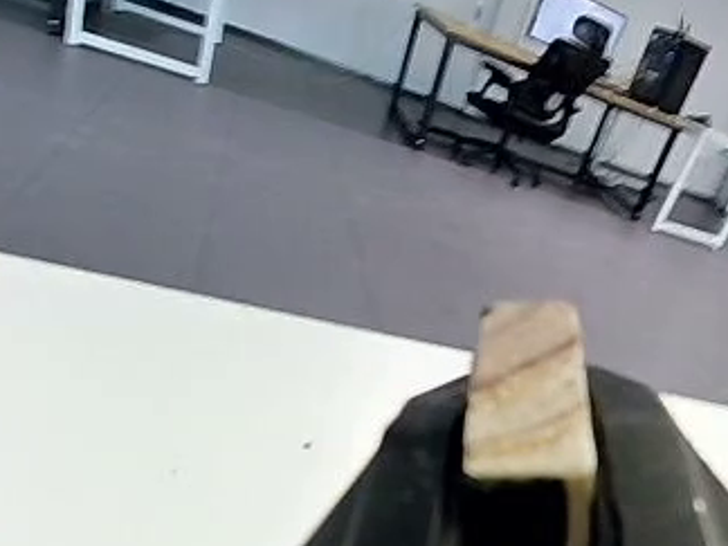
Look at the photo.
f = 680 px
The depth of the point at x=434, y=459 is 2.7 in.
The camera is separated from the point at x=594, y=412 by 2.9 in.
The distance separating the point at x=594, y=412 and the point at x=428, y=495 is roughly 0.9 in.
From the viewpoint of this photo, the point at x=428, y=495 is 2.4 in away.
